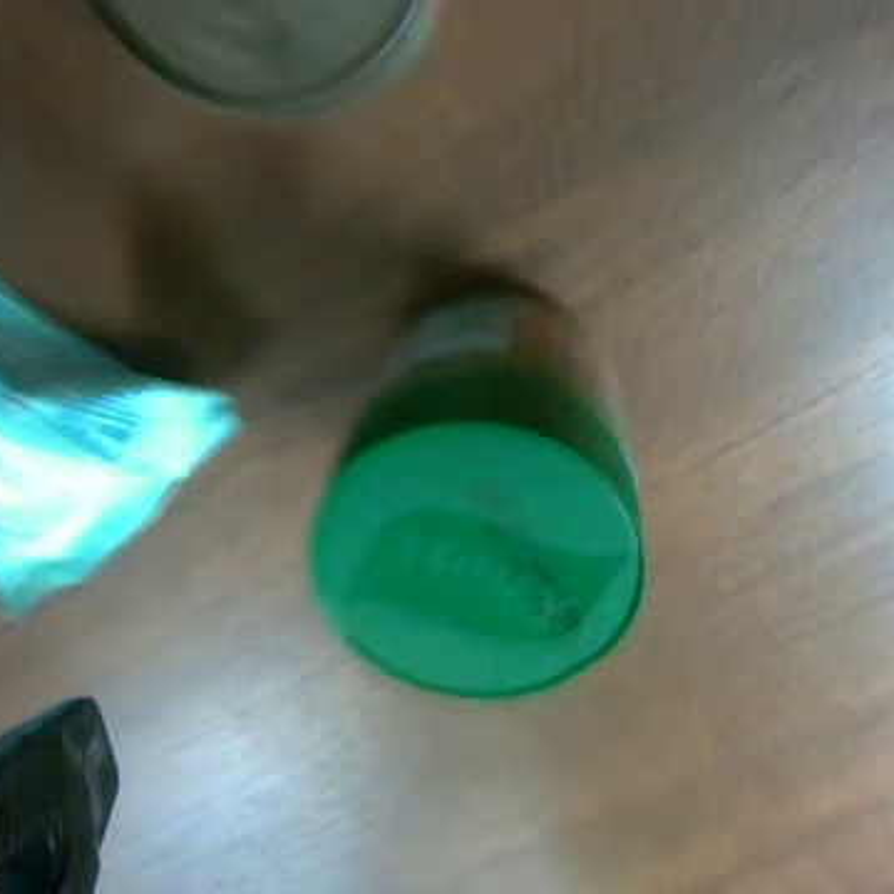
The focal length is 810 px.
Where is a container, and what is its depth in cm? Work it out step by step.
Pixel: (480, 530)
Edge pixels: (326, 495), (636, 495)
Size in pixels = 636 - 326 = 310 px
Actual size ≈ 5.7 cm
Depth = focal length · actual size / size in pixels = 810 · 5.7 / 310 = 14.9 cm
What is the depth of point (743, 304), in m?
0.21
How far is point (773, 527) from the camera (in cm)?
24.7
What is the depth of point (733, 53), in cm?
18.8
